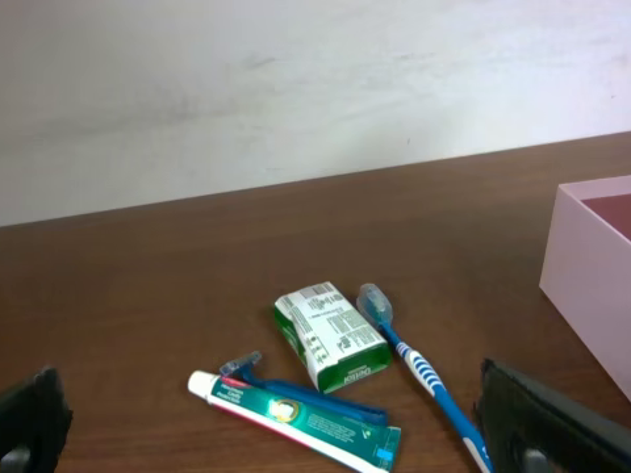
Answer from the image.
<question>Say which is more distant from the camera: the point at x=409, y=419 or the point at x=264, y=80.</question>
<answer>the point at x=264, y=80</answer>
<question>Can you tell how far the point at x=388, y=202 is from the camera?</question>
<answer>21.0 in</answer>
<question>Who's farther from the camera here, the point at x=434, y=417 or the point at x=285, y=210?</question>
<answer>the point at x=285, y=210</answer>
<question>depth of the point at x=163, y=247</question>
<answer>20.0 in</answer>
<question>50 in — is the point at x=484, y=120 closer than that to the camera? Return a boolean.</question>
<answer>true</answer>
